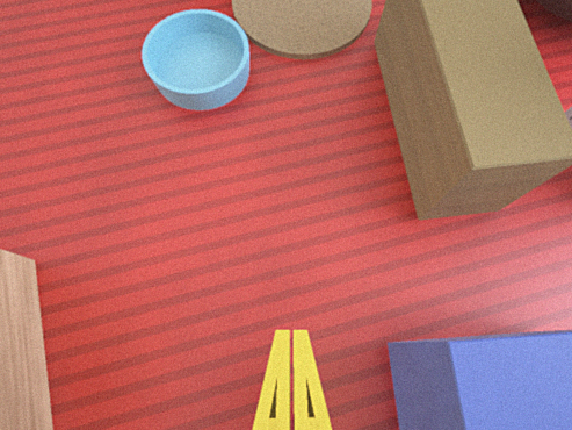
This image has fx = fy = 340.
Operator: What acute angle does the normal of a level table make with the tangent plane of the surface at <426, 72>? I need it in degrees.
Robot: 0 deg.
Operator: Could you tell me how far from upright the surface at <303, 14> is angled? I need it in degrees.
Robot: 90 deg.
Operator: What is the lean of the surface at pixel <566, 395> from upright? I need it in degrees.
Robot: 90 deg.
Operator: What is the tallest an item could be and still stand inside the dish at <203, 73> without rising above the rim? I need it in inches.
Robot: 0.5 inches.
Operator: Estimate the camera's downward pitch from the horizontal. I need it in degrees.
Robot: 69 deg.
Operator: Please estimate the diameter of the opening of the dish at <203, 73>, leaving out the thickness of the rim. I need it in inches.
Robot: 2.1 inches.
